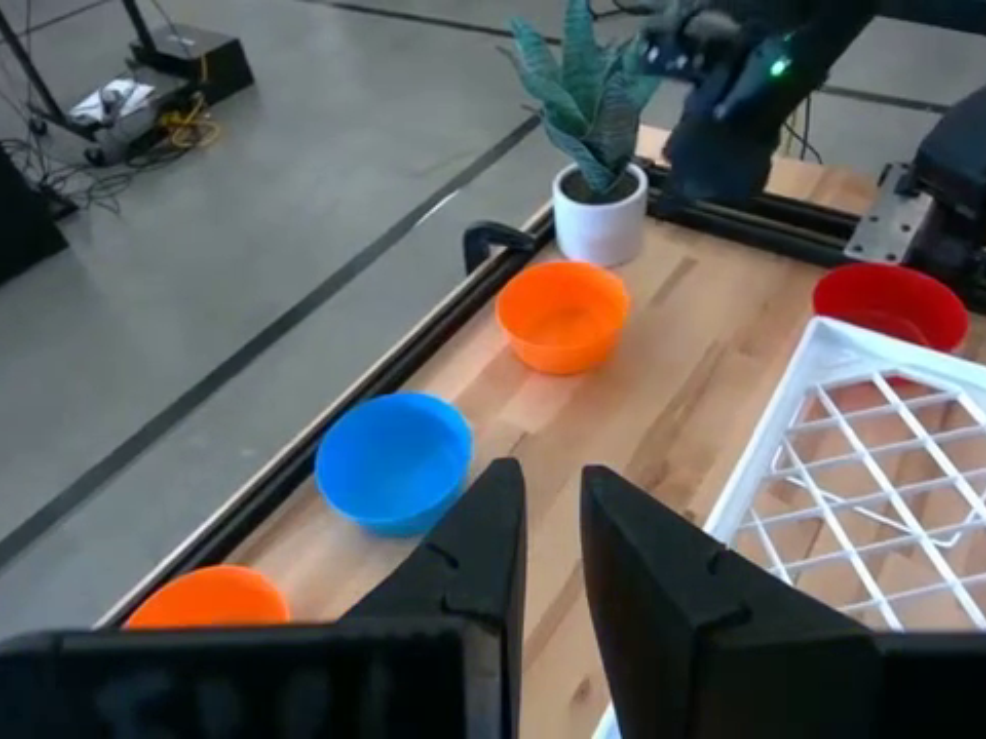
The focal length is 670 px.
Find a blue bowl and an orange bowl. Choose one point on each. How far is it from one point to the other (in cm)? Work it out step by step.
Blue bowl: at (393, 462), depth: about 54.6 cm
Orange bowl: at (561, 304), depth: about 65.8 cm
Offset across the image: about 20.5 cm
Depth offset = 65.8 - 54.6 = 11.2 cm
Straight-line distance = sqrt(offset across the image^2 + depth offset^2) = sqrt(20.5^2 + 11.2^2) = 23.4 cm
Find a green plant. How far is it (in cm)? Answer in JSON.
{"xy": [588, 89], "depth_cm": 60.3}
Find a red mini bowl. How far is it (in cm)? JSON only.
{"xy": [882, 296], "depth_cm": 59.5}
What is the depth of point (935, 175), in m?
0.548
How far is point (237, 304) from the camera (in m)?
2.065
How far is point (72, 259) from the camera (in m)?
2.341
